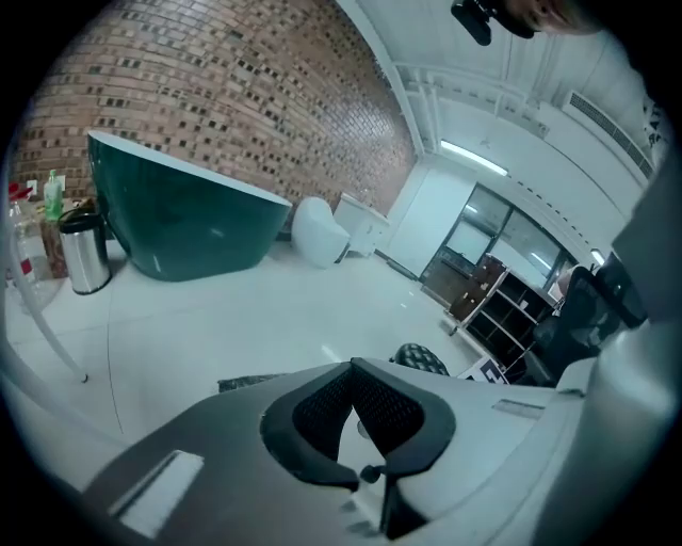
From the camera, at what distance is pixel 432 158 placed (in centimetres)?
283.2

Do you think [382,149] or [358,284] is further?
[382,149]

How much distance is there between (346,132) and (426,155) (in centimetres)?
256.1

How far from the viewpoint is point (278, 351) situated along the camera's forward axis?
66.1 centimetres

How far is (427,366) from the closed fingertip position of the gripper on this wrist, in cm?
77.5

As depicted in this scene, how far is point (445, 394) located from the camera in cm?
6.1

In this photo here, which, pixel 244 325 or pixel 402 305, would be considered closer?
pixel 244 325

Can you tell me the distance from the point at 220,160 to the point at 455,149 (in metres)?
3.216

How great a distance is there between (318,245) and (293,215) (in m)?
0.538

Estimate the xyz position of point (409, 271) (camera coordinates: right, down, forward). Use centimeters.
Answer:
(142.3, -10.1, 335.9)

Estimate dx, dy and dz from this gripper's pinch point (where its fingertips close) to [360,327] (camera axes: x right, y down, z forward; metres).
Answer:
(0.107, 0.312, 0.988)

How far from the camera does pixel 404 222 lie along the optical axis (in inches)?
132.64

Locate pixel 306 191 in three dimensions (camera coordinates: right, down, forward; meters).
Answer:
(-0.412, -0.921, 1.607)

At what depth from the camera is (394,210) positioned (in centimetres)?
341.2

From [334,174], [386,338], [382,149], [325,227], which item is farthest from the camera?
[382,149]

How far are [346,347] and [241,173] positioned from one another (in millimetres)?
1482

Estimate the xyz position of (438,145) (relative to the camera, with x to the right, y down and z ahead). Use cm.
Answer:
(187.5, -260.4, 241.1)

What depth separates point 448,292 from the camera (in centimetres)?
263.4

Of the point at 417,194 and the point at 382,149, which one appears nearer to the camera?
the point at 382,149

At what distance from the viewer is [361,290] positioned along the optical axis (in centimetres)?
165.4

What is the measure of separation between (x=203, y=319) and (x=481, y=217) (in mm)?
4380

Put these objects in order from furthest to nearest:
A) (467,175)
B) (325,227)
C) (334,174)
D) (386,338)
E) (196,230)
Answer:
(467,175) > (334,174) > (325,227) > (386,338) > (196,230)

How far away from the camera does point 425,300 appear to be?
2511mm

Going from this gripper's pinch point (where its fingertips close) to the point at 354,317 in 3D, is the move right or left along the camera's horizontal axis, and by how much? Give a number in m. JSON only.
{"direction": "right", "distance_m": 0.067}

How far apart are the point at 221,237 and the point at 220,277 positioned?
285 millimetres

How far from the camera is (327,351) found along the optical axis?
795mm

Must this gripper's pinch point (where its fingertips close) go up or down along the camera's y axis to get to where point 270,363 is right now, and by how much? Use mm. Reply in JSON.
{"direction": "down", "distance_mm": 311}
